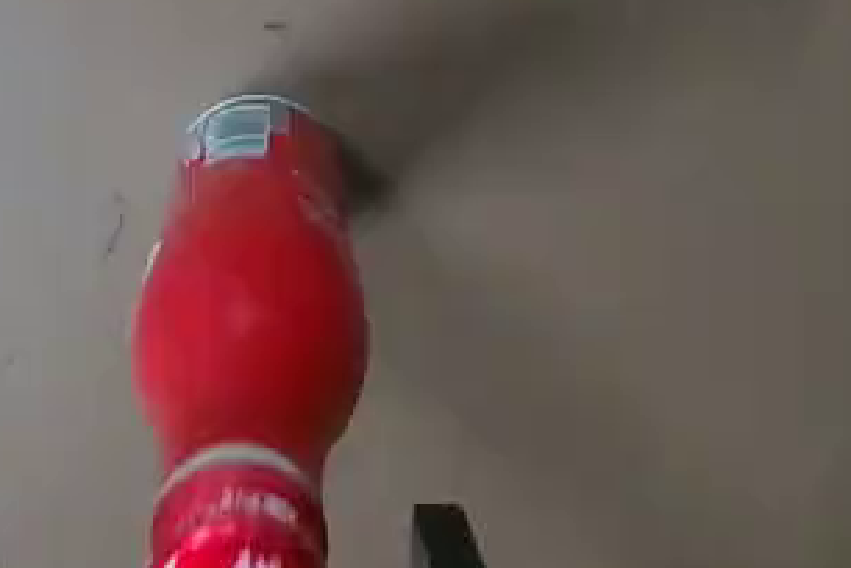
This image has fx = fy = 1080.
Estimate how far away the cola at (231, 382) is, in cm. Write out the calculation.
Actual size ≈ 4.3 cm
Opposite edges: (134, 382), (362, 382)
Size in the image = 362 − 134 = 228 px
Depth = focal length × actual size / size in the image = 1080 × 4.3 / 228 = 20.4 cm
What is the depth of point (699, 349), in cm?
34.8
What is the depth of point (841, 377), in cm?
35.1
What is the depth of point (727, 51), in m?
0.32
